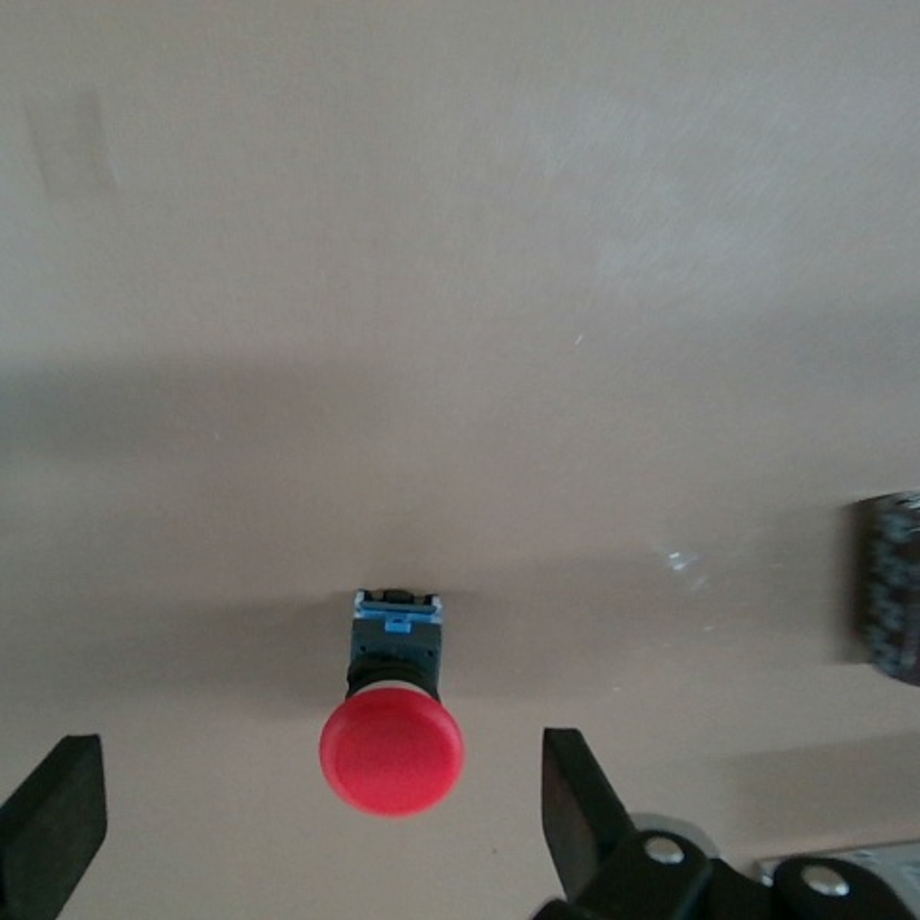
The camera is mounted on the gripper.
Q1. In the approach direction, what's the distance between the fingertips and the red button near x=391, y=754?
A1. 1.2in.

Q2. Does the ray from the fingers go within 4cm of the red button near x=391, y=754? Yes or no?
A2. Yes.

